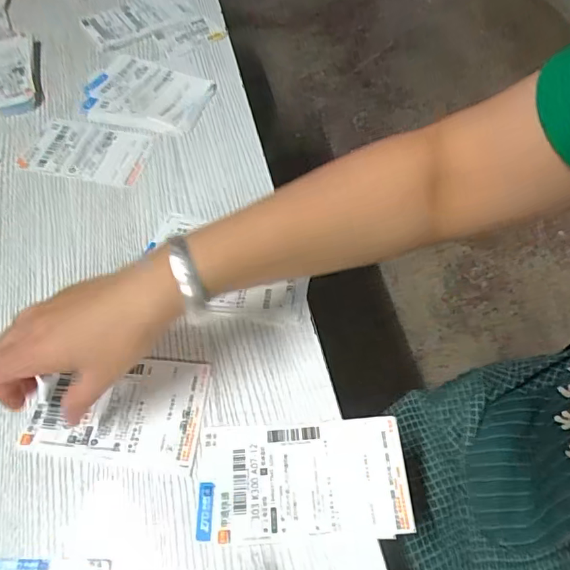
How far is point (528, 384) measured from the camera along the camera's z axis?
0.412 m

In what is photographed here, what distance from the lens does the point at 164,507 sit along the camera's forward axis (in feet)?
1.051

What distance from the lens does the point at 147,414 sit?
35.6 cm

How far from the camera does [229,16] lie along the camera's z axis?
160.6 cm

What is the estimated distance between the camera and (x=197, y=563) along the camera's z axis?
300 mm

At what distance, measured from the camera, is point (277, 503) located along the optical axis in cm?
31.9

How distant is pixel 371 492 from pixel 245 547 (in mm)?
91

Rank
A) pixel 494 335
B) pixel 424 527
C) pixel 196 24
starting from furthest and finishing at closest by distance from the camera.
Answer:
pixel 494 335 → pixel 196 24 → pixel 424 527

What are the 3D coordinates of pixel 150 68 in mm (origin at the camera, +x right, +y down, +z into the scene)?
(-156, -252, 564)

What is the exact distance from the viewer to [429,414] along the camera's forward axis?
42.3 centimetres

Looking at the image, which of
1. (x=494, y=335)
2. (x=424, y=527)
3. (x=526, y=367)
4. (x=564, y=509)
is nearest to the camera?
(x=564, y=509)

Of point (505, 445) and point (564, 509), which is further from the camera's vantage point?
point (505, 445)

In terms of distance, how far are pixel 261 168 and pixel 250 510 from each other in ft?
1.032

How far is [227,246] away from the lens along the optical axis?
11.59 inches

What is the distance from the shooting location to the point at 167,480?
329 mm

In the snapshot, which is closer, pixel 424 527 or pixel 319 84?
pixel 424 527

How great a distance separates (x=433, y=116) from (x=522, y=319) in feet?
2.234

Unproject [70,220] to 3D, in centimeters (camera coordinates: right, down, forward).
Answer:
(-20.3, -6.1, 45.9)

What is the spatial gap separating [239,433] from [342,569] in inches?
4.36

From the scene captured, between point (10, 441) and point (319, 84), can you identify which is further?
point (319, 84)

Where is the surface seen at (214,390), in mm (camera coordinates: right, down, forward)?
(-54, 80, 363)

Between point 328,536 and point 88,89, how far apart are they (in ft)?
1.693

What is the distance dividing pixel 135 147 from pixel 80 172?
6.1cm
